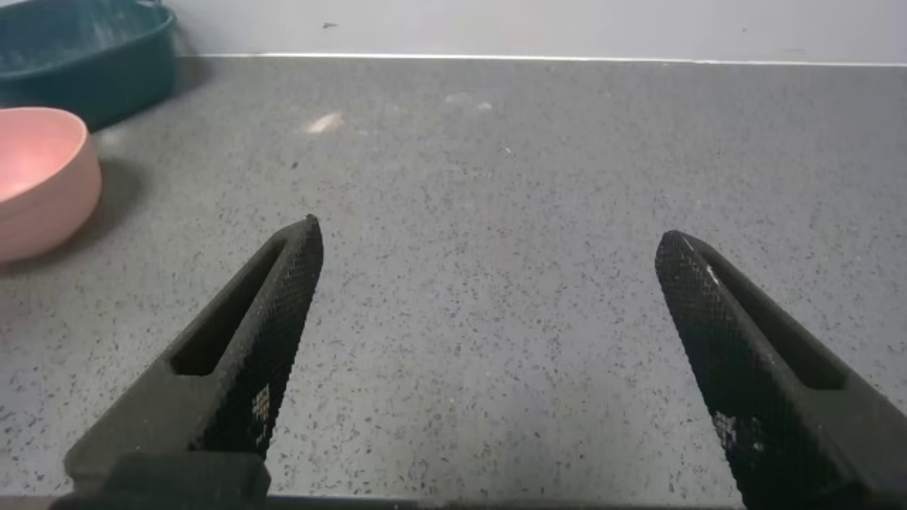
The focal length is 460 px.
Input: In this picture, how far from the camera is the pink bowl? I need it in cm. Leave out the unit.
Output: 39.1
